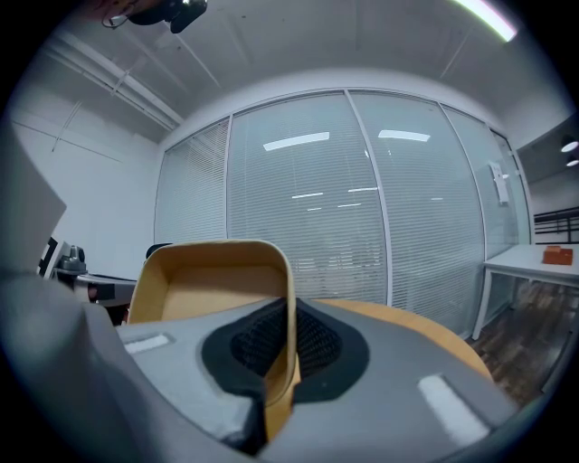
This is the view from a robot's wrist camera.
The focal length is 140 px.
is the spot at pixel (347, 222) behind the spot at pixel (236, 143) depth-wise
No
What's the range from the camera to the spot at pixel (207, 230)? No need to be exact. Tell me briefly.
Maybe 41 inches.
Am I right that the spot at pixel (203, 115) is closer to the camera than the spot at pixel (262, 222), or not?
No
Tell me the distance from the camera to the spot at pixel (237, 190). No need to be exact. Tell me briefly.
Looks like 40 inches.
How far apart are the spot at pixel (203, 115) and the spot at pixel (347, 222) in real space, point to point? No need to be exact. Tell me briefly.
I get 78 inches.
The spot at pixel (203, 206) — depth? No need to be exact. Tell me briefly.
It's 42 inches away.
